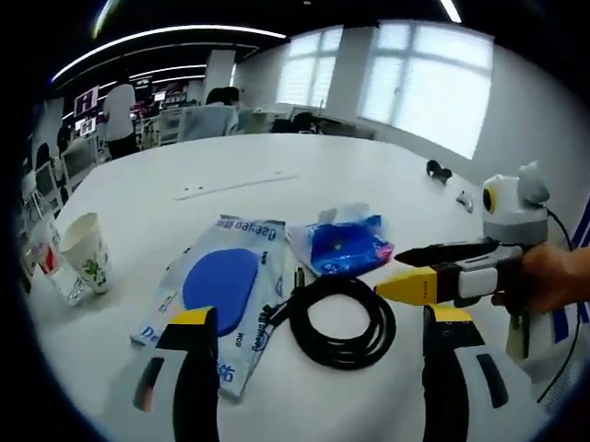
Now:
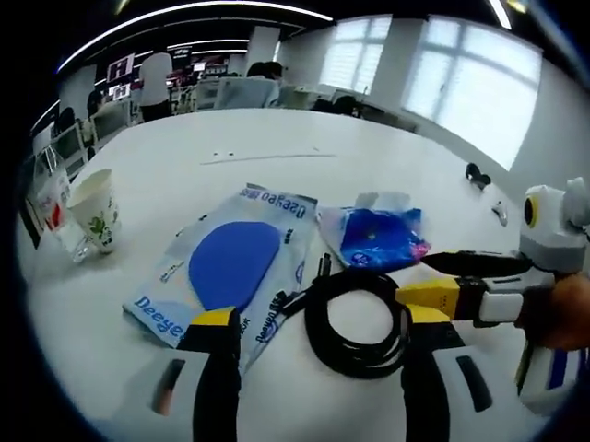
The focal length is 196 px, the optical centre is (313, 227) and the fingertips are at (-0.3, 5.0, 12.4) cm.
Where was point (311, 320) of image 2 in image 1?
[296, 326]
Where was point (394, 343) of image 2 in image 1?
[374, 334]
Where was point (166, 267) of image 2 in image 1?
[162, 299]
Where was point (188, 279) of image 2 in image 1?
[184, 307]
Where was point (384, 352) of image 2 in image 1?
[367, 342]
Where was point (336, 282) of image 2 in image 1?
[311, 290]
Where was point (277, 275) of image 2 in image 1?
[261, 292]
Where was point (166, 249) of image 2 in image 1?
[159, 282]
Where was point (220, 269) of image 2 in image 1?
[211, 294]
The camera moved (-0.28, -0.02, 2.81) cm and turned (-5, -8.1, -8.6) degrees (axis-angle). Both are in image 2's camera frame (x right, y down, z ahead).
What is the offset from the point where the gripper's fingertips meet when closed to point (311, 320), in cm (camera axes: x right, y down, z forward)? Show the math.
Match in image 1: (296, 326)
Lens distortion: too large to triangulate
Depth ≈ 14.2 cm
Right of the camera ≈ -0.2 cm
Down from the camera ≈ 7.4 cm
From the fingertips = (right, down, depth) - fingertips = (-0.2, 7.4, 14.2) - (-0.3, 5.0, 12.4) = (0.1, 2.4, 1.8) cm
Is that point where the fingertips would close? no
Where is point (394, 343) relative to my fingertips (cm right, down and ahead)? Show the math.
Match in image 1: (374, 334)
Lens distortion: too large to triangulate
Depth ≈ 14.1 cm
Right of the camera ≈ 7.2 cm
Down from the camera ≈ 10.4 cm
From the fingertips = (right, down, depth) - fingertips = (7.2, 10.4, 14.1) - (-0.3, 5.0, 12.4) = (7.5, 5.4, 1.7) cm
Is that point where the fingertips would close? no
